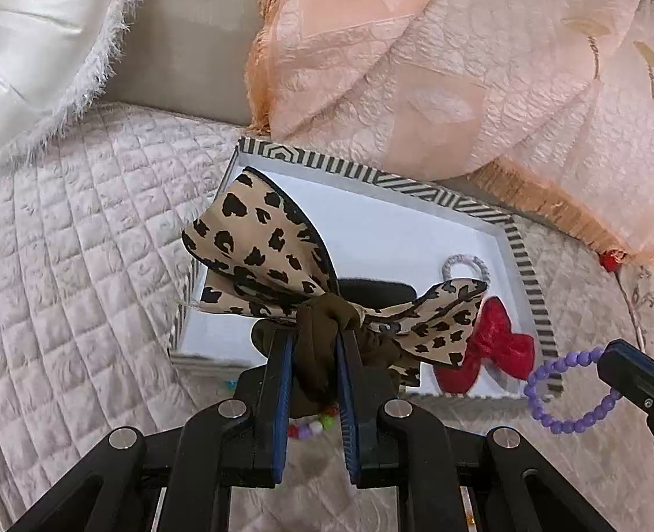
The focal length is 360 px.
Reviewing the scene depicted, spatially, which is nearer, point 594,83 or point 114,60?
point 114,60

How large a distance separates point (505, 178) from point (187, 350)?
0.408 m

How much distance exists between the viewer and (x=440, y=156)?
0.389 metres

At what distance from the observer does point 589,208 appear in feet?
1.431

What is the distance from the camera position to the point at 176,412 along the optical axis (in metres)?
0.209

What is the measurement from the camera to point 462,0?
29.6cm

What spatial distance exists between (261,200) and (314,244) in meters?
0.025

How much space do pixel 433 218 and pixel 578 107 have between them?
24.8 centimetres

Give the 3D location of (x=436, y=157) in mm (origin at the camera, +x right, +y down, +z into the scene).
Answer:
(129, -125, 391)

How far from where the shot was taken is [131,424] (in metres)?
0.192

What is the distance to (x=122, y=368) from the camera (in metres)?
0.213

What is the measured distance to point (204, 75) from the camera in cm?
38.5

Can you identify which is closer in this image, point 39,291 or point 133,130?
point 39,291

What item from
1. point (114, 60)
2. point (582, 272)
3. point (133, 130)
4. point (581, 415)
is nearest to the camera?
point (114, 60)

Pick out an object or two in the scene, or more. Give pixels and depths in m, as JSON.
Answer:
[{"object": "leopard-print bow scrunchie", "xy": [270, 250], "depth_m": 0.123}]

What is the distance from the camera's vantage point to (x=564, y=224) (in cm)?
46.5

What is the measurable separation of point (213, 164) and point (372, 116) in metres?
0.186

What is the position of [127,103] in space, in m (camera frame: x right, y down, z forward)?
(-0.278, -0.227, 0.405)
